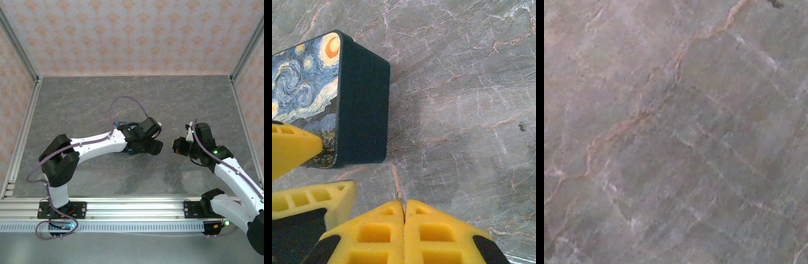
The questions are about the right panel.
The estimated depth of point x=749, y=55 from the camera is 20.1 cm.
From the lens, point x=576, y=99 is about 17.6 cm away.
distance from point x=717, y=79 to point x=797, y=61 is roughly 3.3 cm
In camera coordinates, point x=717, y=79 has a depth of 19.6 cm.
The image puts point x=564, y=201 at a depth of 17.2 cm.
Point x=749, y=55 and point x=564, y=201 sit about 8.7 cm from each other.
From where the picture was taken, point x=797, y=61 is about 20.8 cm away.
